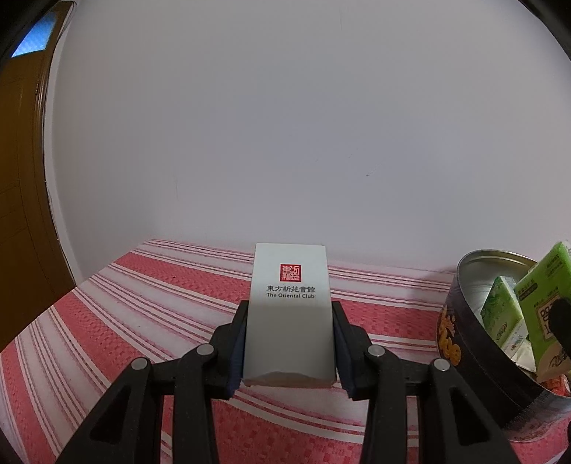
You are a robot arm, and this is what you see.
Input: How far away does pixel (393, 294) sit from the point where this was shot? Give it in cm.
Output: 25.6 centimetres.
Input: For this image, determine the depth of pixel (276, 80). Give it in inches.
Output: 10.4 inches.
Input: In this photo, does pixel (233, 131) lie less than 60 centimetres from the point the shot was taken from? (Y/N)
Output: Y.
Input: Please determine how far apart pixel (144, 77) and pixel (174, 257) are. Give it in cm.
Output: 38.2 centimetres.
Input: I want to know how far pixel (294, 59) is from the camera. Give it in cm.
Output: 24.3 centimetres.
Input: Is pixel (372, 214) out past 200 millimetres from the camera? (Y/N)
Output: Y.
